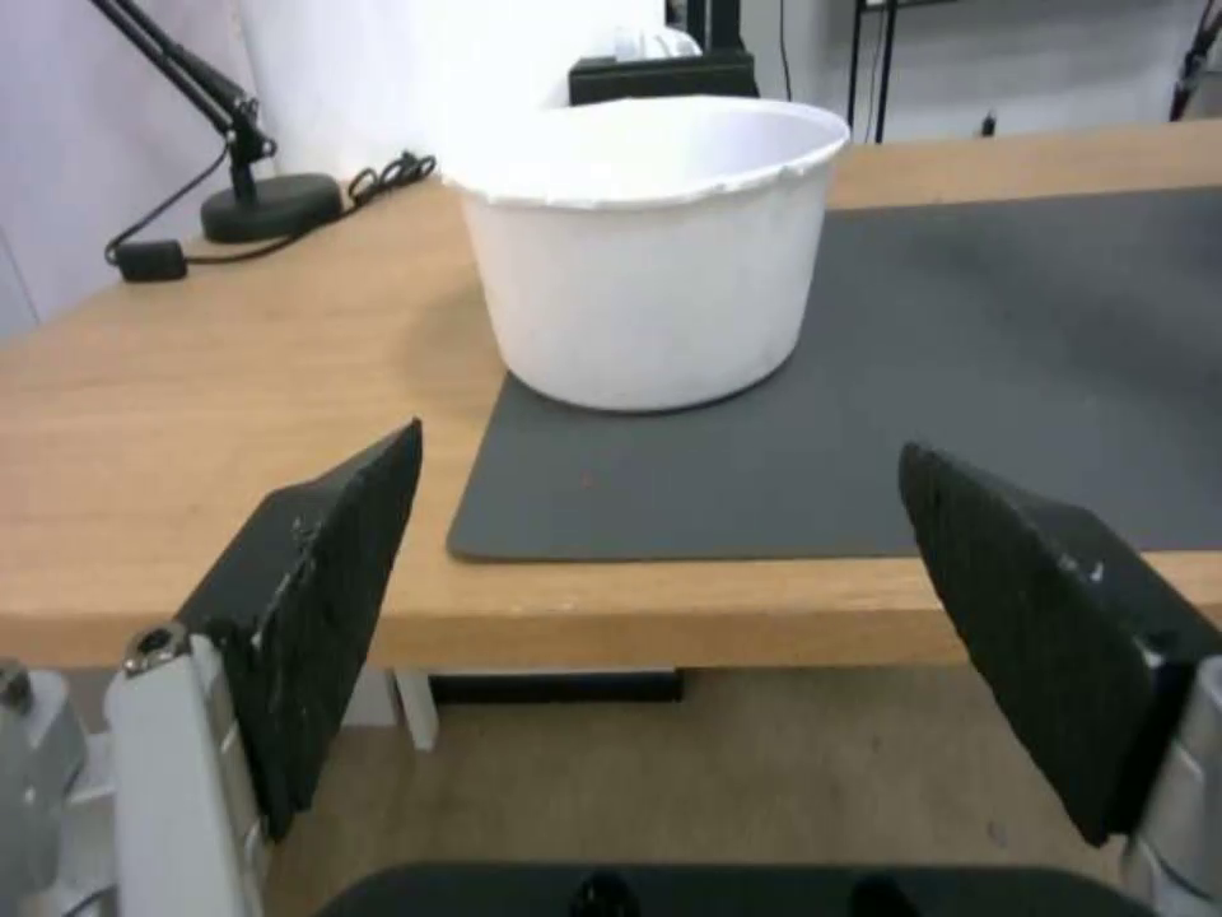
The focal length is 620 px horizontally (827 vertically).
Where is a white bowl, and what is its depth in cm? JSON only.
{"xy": [642, 231], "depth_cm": 27.8}
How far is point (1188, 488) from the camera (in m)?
0.27
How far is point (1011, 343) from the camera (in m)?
0.37
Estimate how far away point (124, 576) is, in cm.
28.6
